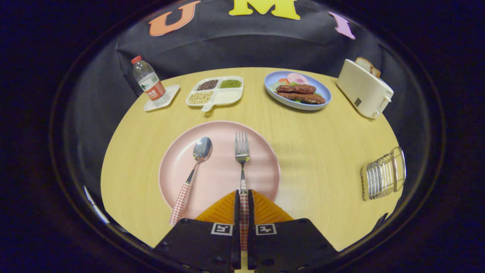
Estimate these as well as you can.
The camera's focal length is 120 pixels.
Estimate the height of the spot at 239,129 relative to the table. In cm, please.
approximately 2.3cm
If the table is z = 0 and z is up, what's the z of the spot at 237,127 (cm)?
approximately 2.5cm
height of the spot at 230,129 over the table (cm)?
approximately 1.8cm
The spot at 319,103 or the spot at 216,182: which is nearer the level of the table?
the spot at 216,182
